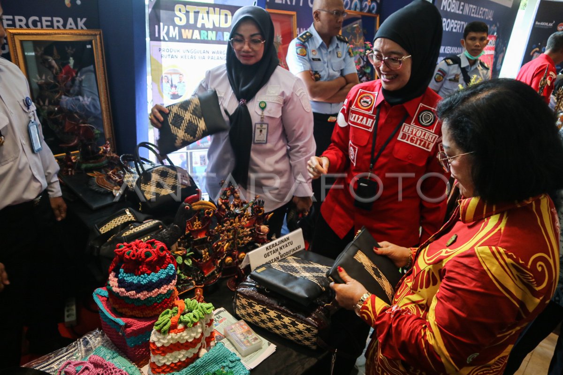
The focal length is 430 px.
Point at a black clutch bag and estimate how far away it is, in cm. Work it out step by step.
Location: (296, 277)
Opposite edges: (250, 275), (327, 279)
Size in pixels = sqrt((327 - 250)^2 + (279 - 275)^2) = 77 px
True size: about 21.1 cm
Distance from the camera = focal length * true size / size in pixels = 430 * 21.1 / 77 = 117.8 cm
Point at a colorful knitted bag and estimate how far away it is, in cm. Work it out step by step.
Location: (142, 279)
Opposite edges: (137, 316), (148, 240)
Size in pixels = sqrt((148 - 137)^2 + (316 - 240)^2) = 77 px
True size: about 18.2 cm
Distance from the camera = focal length * true size / size in pixels = 430 * 18.2 / 77 = 101.6 cm
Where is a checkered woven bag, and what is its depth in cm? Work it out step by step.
Location: (282, 315)
Opposite edges: (235, 294), (327, 334)
Size in pixels = sqrt((327 - 235)^2 + (334 - 294)^2) = 100 px
True size: about 26.2 cm
Distance from the camera = focal length * true size / size in pixels = 430 * 26.2 / 100 = 112.7 cm
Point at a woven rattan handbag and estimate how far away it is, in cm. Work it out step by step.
Location: (161, 185)
Opposite edges: (137, 145), (177, 209)
Size in pixels = sqrt((177 - 137)^2 + (209 - 145)^2) = 75 px
True size: about 30.6 cm
Distance from the camera = focal length * true size / size in pixels = 430 * 30.6 / 75 = 175.4 cm
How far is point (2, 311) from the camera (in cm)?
148.5
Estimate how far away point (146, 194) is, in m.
1.703
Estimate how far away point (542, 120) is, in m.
0.847
